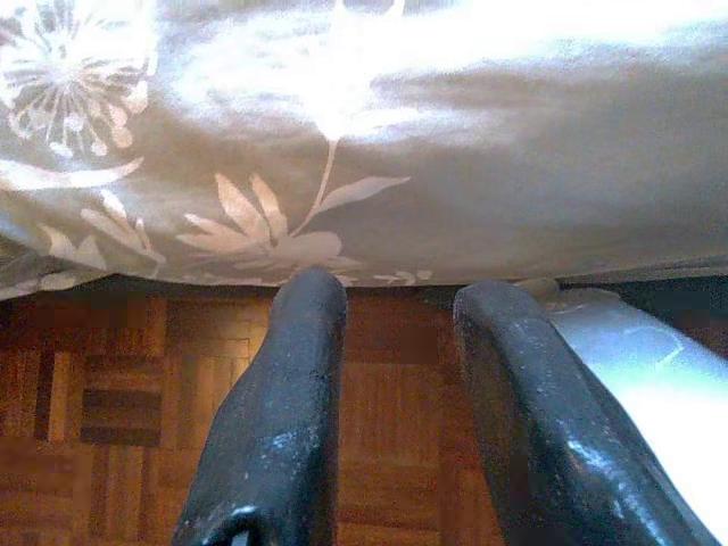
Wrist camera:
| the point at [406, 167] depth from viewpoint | 18.1 centimetres |
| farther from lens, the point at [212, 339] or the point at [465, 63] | The point at [212, 339] |
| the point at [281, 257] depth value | 22.5 centimetres |
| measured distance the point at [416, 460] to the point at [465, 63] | 50.5 centimetres |
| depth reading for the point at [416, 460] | 56.6 centimetres |
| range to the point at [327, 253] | 22.2 centimetres |
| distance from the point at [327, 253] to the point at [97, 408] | 62.5 centimetres |
